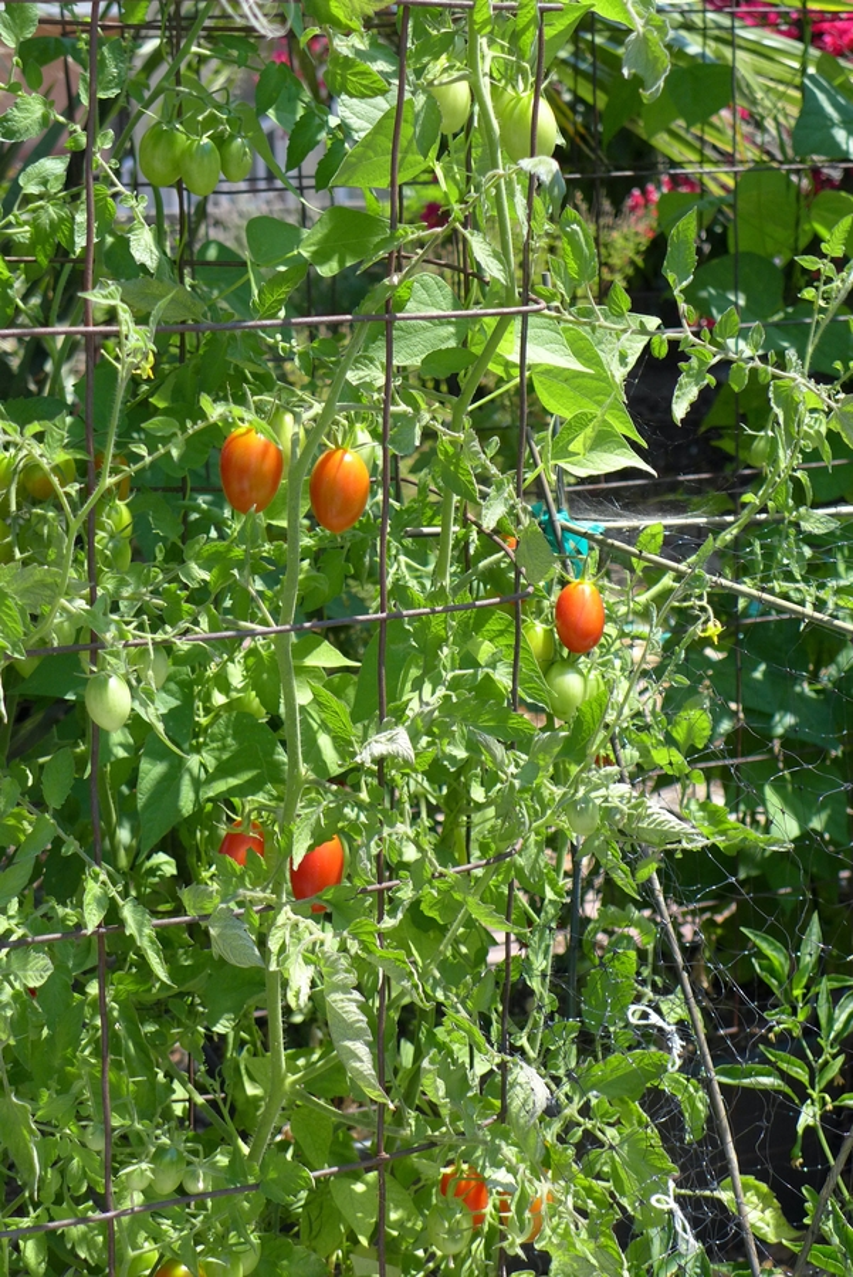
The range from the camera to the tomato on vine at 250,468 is 1120 mm.
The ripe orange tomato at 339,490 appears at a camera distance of 1116 mm.
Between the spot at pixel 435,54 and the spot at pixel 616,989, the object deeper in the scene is the spot at pixel 616,989.
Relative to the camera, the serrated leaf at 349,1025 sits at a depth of 1076 mm.
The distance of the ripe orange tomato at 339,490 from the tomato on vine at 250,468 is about 53 mm.
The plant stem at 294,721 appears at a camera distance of 1117 mm.
